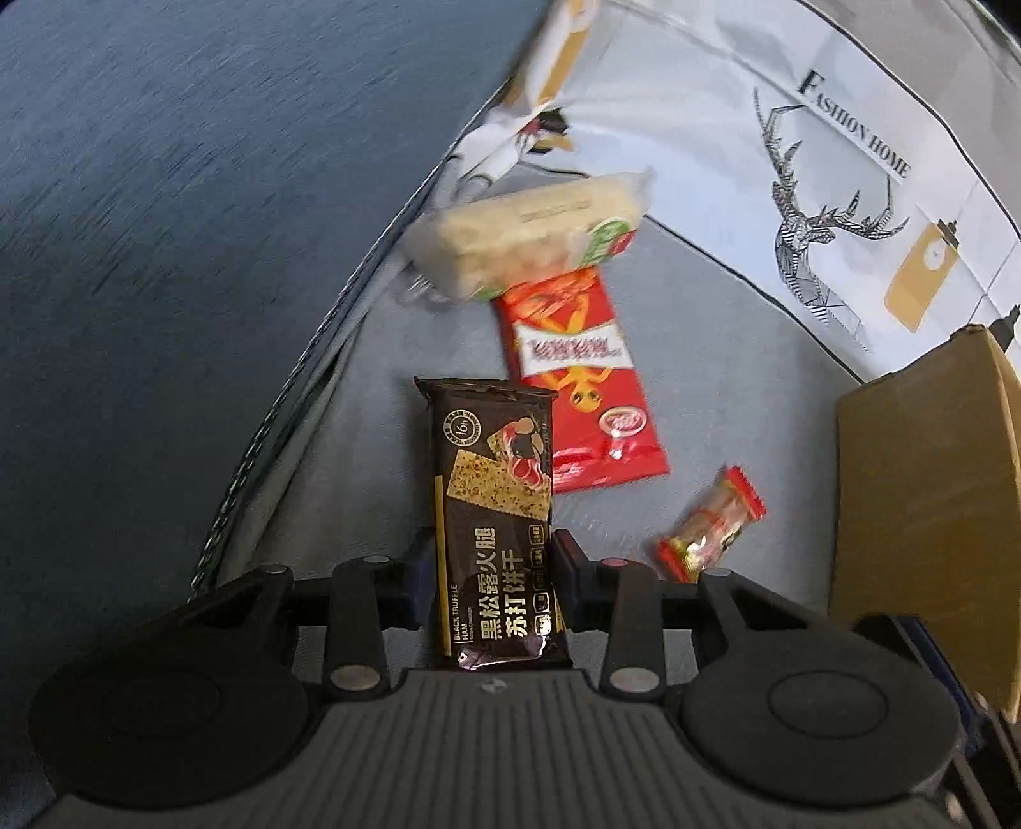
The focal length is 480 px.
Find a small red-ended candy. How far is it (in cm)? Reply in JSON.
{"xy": [712, 527], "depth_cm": 20.4}
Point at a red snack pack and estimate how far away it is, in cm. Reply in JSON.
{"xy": [581, 377], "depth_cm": 20.6}
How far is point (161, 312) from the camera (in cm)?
6.6
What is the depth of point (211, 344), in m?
0.09
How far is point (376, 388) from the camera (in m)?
0.19
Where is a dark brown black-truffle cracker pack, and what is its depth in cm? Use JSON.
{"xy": [495, 511], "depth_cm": 14.8}
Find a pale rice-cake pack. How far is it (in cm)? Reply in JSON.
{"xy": [524, 236], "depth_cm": 18.2}
